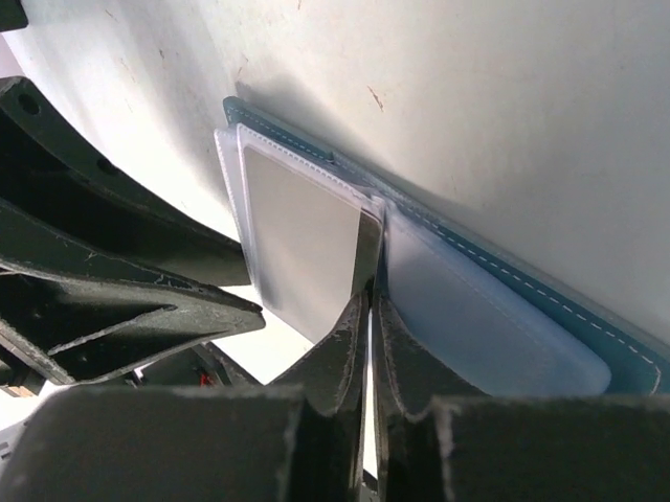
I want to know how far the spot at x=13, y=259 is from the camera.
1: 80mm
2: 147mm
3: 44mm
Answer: 2
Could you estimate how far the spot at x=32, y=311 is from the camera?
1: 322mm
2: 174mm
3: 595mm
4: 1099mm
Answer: 2
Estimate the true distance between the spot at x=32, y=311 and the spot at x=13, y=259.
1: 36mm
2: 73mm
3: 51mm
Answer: 1
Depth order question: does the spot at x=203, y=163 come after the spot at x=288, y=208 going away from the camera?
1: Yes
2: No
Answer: 1
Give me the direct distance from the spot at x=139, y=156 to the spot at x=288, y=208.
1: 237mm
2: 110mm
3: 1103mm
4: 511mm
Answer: 1
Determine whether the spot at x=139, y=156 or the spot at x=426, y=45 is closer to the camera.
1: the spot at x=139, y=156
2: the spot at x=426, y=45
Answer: 2
